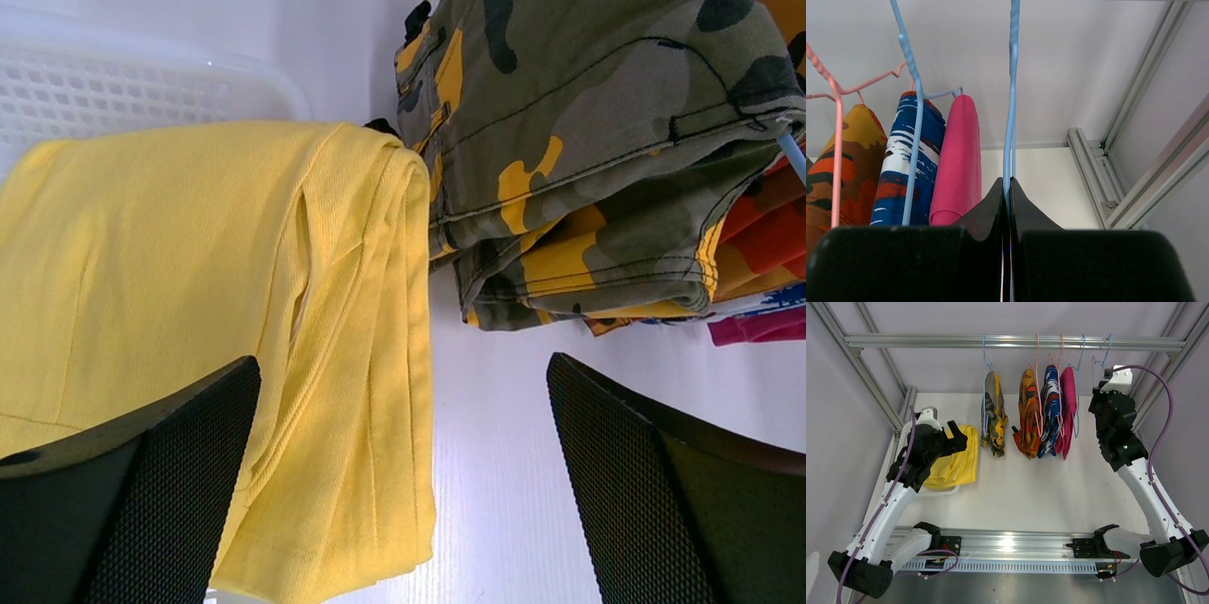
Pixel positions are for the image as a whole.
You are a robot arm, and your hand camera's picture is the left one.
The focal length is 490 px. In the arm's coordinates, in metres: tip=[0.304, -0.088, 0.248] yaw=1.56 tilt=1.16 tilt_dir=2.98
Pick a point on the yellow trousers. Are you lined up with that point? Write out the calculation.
Yellow trousers: at (190, 290)
Spot straight below the gripper: (332, 393)
Offset right in the picture ≈ -0.073 m
Offset up in the picture ≈ 0.053 m
Picture right, in the arm's axes = (cos(yaw), sin(yaw)) = (cos(1.56), sin(1.56)) = (0.011, 1.000)
Picture up, in the arm's axes = (-sin(yaw), cos(yaw)) = (-1.000, 0.011)
Move = offset right * picture right + offset up * picture up = -0.073 * (0.011, 1.000) + 0.053 * (-1.000, 0.011) = (-0.054, -0.072) m
Target = tip + move = (0.304, -0.088) + (-0.054, -0.072) = (0.250, -0.160) m
Distance to move = sqrt((-0.054)^2 + (-0.072)^2) = 0.090 m
Lined up (within 0.02 m)? 0.090 >= 0.02, so no
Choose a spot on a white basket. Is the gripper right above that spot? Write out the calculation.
White basket: at (127, 88)
Spot straight below the gripper: (332, 393)
Offset right in the picture ≈ -0.121 m
Offset up in the picture ≈ 0.175 m
Picture right, in the arm's axes = (cos(yaw), sin(yaw)) = (cos(1.56), sin(1.56)) = (0.011, 1.000)
Picture up, in the arm's axes = (-sin(yaw), cos(yaw)) = (-1.000, 0.011)
Move = offset right * picture right + offset up * picture up = -0.121 * (0.011, 1.000) + 0.175 * (-1.000, 0.011) = (-0.176, -0.119) m
Target = tip + move = (0.304, -0.088) + (-0.176, -0.119) = (0.128, -0.207) m
Distance to move = sqrt((-0.176)^2 + (-0.119)^2) = 0.212 m
Lined up (within 0.02 m)? 0.212 >= 0.02, so no
